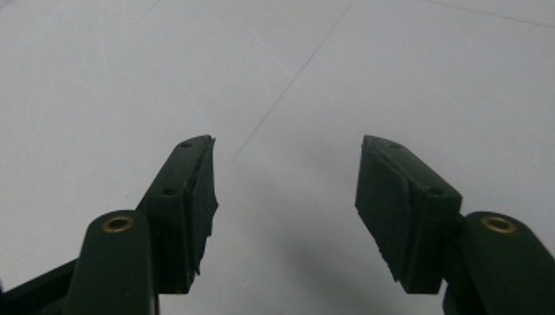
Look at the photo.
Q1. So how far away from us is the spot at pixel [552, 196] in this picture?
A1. Around 0.133m.

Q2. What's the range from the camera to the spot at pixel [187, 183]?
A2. Around 0.078m.

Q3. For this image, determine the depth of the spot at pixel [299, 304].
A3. Around 0.124m.

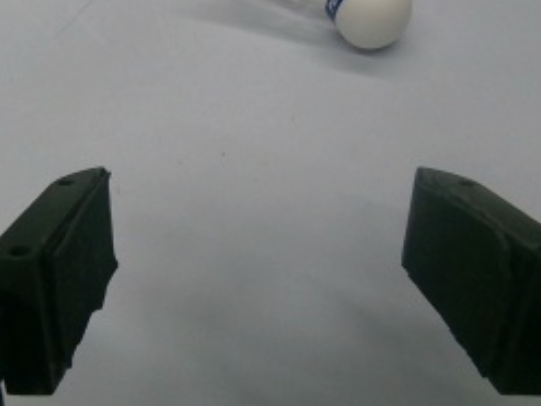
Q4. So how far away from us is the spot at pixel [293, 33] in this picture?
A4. Around 0.184m.

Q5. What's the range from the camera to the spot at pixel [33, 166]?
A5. Around 0.154m.

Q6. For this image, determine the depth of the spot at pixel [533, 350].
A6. Around 0.074m.

